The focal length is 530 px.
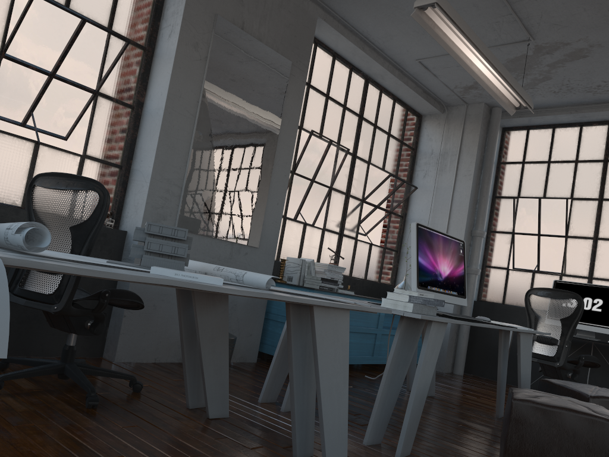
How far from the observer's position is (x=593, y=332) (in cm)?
527

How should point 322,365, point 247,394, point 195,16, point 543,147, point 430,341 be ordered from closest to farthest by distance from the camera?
point 322,365 < point 430,341 < point 247,394 < point 195,16 < point 543,147

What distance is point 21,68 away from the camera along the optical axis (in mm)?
3321

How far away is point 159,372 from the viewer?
3.50 m

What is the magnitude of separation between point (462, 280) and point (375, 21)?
8.69ft

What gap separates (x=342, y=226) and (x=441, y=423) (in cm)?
280

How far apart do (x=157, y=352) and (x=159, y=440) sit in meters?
1.68

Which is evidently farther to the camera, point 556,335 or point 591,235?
point 591,235

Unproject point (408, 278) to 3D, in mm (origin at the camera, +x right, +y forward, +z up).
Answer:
(1313, 6630, -440)

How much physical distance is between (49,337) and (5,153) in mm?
1188

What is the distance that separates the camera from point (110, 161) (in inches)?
149

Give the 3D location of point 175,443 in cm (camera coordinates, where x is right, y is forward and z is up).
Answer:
(-54, 221, -84)

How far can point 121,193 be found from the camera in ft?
12.5

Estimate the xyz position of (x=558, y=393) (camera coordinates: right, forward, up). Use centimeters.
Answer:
(150, 311, -88)

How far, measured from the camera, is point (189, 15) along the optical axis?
380 centimetres

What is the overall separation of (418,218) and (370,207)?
0.77 metres

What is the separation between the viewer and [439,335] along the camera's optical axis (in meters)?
2.79

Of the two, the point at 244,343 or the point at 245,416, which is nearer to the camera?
the point at 245,416

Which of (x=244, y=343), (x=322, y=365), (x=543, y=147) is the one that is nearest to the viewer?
(x=322, y=365)

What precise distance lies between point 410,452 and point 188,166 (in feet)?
8.08

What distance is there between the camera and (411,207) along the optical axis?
6.78 m

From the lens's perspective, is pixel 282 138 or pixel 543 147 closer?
pixel 282 138

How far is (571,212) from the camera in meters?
6.15
